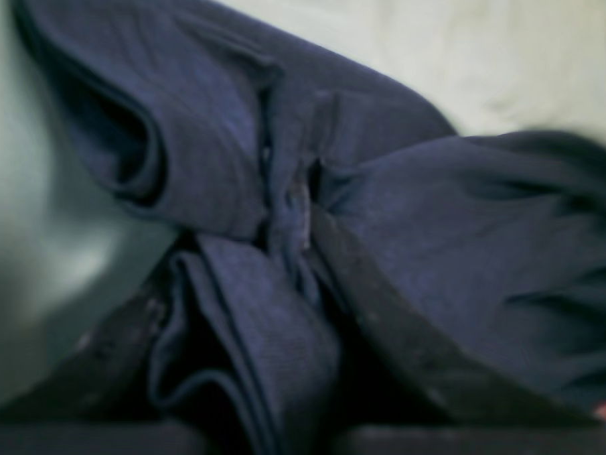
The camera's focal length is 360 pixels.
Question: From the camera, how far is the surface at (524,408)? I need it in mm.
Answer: ~50 millimetres

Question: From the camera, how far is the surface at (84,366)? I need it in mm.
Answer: ~57 millimetres

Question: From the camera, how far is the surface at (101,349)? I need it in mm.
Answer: ~61 millimetres

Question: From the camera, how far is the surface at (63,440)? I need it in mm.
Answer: ~35 millimetres

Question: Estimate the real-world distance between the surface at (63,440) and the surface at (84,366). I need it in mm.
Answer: ~25 millimetres

